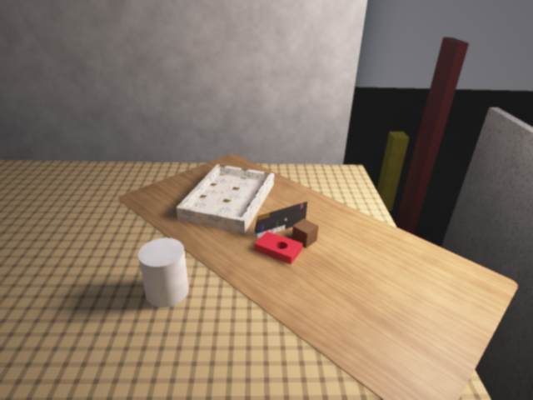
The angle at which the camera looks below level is 31°.
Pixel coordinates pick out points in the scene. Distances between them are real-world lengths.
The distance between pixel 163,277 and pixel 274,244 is 203mm.
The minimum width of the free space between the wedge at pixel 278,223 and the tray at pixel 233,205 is 16mm.
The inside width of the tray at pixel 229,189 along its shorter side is 119mm.
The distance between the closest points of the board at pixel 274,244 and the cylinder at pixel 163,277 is 130mm.
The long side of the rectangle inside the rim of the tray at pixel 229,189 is 179mm.
